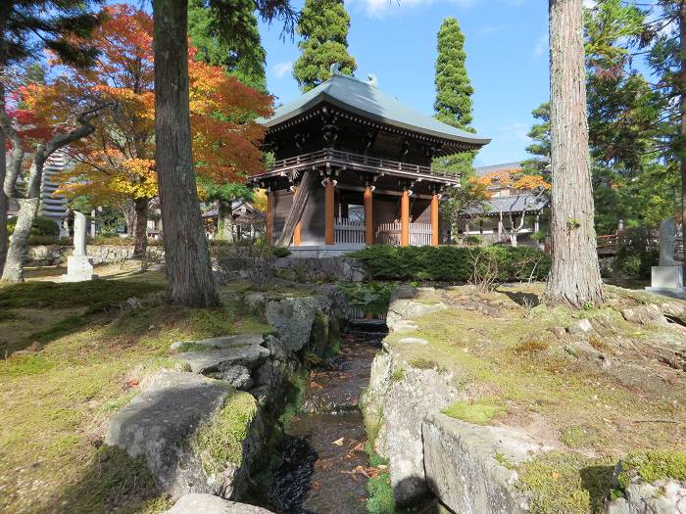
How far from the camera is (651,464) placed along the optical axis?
1.41 meters

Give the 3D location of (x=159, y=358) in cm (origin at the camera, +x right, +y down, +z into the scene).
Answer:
(-177, 98, 362)

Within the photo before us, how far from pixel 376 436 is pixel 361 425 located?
27.8 inches

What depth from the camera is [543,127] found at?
25047 millimetres

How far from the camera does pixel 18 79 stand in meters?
7.48

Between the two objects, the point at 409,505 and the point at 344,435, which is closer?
the point at 409,505

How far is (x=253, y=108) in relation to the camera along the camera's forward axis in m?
13.7

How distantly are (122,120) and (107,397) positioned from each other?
1219 centimetres

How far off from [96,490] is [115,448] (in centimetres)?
29

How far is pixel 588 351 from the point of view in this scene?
3367 millimetres

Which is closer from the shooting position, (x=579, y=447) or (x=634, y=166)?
(x=579, y=447)

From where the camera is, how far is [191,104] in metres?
12.1

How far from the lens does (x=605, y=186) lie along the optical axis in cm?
2022

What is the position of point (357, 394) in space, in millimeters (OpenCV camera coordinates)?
(217, 2095, 5738)

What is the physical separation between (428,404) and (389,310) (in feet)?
13.3

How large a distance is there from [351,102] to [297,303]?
12270 millimetres

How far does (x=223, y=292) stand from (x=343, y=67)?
2311 cm

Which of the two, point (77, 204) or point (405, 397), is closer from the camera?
point (405, 397)

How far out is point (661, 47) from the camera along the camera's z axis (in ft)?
38.0

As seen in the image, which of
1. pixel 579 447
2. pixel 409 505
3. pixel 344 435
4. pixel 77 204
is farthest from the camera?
pixel 77 204

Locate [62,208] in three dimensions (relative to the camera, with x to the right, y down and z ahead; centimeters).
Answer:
(-1939, -338, 2595)

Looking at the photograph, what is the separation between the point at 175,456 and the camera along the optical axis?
217 centimetres

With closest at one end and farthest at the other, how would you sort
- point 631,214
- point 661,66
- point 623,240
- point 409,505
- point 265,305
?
point 409,505
point 265,305
point 661,66
point 623,240
point 631,214
